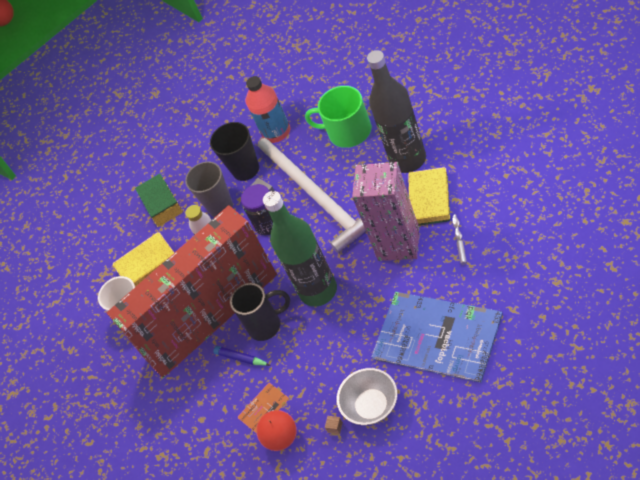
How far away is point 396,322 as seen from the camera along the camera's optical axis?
2014 mm

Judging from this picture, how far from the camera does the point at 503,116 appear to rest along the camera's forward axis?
2.22m

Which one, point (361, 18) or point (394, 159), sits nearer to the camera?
point (394, 159)

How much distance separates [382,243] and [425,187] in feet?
0.54

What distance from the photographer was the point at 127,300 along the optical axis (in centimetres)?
197.6

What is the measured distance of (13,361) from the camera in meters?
2.20

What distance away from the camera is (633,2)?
2.30 m

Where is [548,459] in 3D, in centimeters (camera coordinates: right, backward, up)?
(37.3, -180.8, -35.8)

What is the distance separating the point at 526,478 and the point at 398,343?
338 millimetres

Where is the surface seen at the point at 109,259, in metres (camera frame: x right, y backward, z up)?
(-0.435, -2.286, -0.040)

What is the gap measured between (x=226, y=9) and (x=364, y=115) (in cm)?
56.4

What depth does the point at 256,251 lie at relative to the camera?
2.07 meters

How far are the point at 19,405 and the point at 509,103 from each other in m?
1.14

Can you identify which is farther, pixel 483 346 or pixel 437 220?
pixel 437 220

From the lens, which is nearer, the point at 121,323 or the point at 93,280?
the point at 121,323

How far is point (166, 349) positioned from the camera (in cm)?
204.8

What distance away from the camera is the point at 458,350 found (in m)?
1.95
